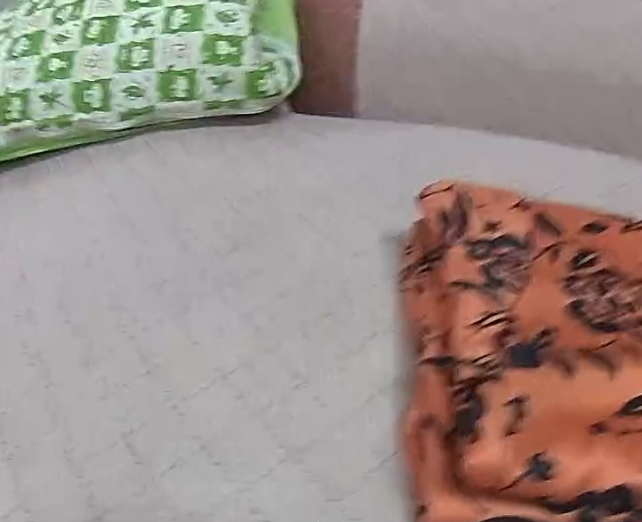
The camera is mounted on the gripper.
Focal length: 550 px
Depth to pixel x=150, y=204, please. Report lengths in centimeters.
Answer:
48.8 centimeters.
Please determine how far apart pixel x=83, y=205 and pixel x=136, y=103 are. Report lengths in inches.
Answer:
5.6 inches.
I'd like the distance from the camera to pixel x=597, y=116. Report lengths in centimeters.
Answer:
63.2 centimeters.
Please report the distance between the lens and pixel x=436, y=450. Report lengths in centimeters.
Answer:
23.2 centimeters.
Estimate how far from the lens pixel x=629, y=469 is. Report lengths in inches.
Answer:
7.6 inches.
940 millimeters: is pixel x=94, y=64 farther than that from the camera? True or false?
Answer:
False.
